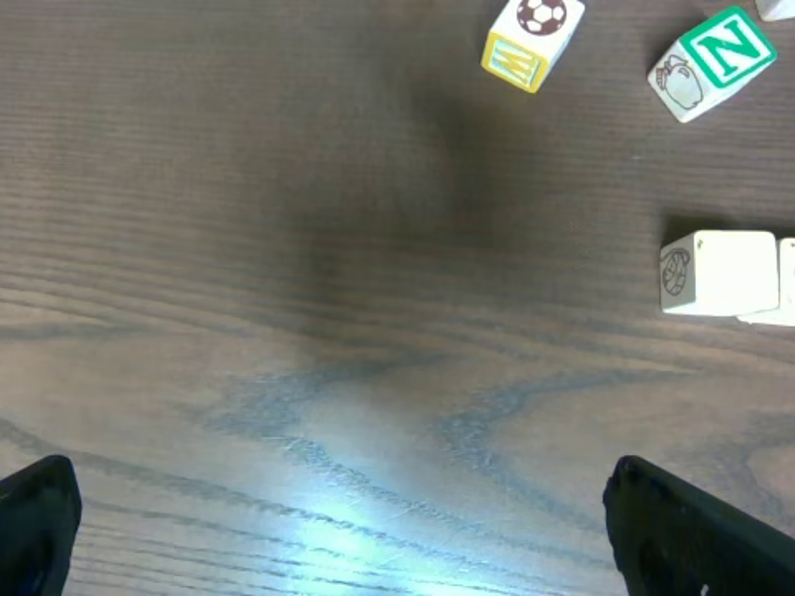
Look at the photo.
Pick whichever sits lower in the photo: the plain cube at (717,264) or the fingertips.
The fingertips

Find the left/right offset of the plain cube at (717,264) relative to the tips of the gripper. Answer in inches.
5.9 in to the right

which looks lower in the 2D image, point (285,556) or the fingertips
Point (285,556)

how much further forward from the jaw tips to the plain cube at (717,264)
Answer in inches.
About 4.8 in

